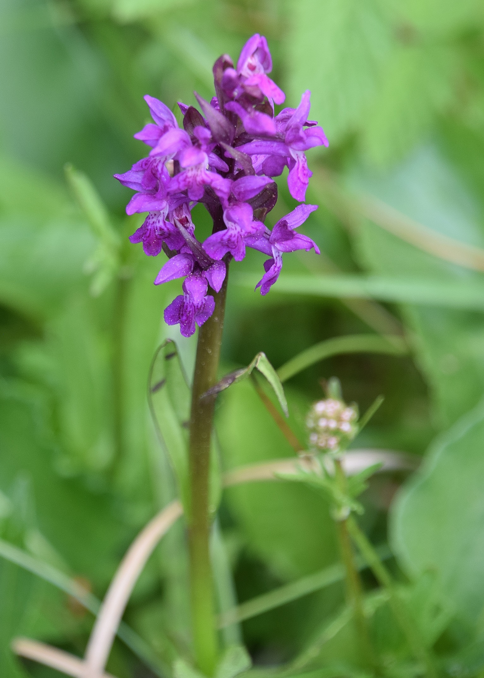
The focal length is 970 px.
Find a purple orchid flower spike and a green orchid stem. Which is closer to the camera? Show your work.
Purple orchid flower spike: pixel (222, 179), depth: about 17.3 cm
Green orchid stem: pixel (202, 489), depth: about 21.2 cm
Depths: 17.3 < 21.2
Closer: purple orchid flower spike
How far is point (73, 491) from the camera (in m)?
0.302
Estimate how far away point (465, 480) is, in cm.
27.9
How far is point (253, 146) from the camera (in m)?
0.176
